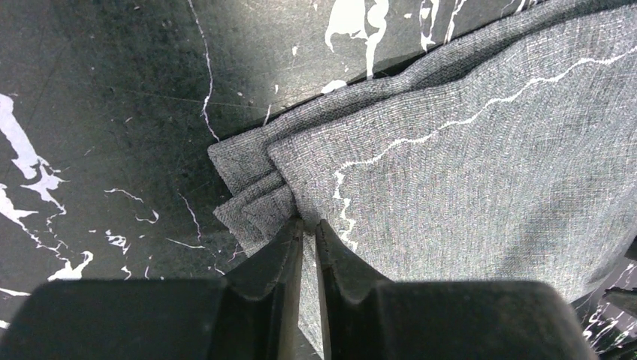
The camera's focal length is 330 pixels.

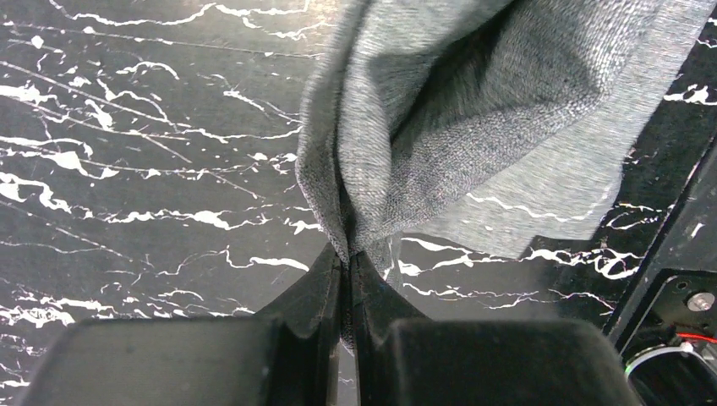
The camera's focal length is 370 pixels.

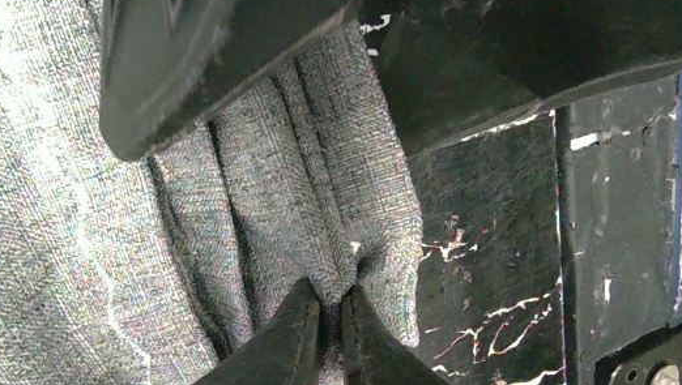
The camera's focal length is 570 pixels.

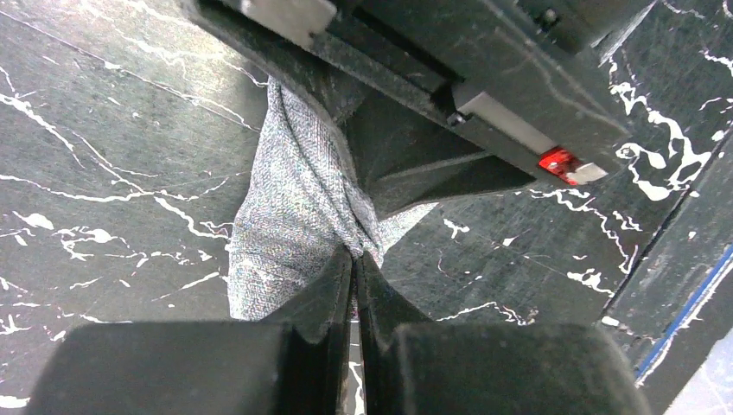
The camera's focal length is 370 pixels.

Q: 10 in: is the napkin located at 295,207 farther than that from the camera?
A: nope
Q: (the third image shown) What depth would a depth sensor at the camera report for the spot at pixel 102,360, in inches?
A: approx. 5.9 in
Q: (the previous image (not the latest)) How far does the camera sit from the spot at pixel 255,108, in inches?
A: approx. 4.9 in
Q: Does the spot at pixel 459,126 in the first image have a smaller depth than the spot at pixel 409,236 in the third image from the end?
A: yep
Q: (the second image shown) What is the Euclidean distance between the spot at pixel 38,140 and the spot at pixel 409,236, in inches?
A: approx. 11.0 in
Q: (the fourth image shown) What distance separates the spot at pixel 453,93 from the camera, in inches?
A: approx. 2.9 in
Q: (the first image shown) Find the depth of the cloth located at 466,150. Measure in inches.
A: approx. 6.0 in
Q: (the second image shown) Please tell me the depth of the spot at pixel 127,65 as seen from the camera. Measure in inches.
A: approx. 9.2 in
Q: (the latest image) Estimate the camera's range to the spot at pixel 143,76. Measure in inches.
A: approx. 5.5 in
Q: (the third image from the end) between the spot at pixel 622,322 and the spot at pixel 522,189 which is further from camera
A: the spot at pixel 622,322
